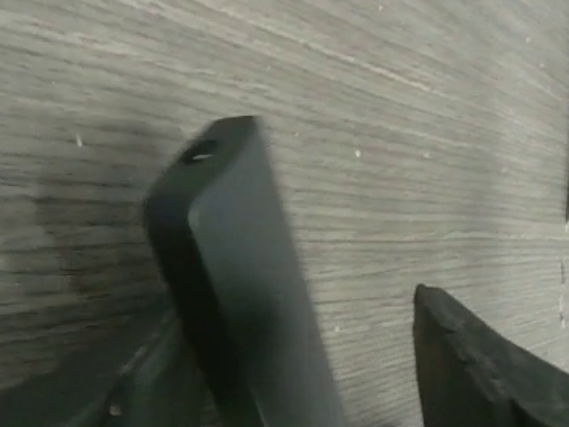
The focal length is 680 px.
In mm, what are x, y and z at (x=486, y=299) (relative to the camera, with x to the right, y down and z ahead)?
(85, 36, 279)

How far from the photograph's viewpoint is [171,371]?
4.45 inches

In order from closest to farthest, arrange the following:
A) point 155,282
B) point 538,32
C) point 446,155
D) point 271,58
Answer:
point 155,282 → point 271,58 → point 446,155 → point 538,32

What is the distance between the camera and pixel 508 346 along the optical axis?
106mm

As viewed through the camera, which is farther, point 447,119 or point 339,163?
point 447,119

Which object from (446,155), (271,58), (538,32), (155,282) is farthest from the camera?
(538,32)

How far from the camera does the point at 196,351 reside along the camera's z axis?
4.68 inches

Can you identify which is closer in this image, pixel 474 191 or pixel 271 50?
pixel 271 50

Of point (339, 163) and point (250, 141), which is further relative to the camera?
point (339, 163)

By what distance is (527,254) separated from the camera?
0.316m

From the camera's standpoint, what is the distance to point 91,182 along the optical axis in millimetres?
134

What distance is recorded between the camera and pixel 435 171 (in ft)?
0.806

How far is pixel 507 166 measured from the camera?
29.9 cm

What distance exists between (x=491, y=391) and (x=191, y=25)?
0.106 m

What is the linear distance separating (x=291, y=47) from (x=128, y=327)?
0.312 feet

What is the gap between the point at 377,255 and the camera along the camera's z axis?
0.700 ft

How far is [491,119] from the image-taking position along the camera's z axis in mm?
286

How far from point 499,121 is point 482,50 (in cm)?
3.2

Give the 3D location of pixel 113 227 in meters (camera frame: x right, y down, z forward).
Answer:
(-0.034, 0.003, 0.138)

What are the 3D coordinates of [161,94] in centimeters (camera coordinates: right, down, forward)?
(-2.6, -2.6, 14.8)

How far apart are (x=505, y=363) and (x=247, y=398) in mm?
49

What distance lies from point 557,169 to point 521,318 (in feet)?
0.300

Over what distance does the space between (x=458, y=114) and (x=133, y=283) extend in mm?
164
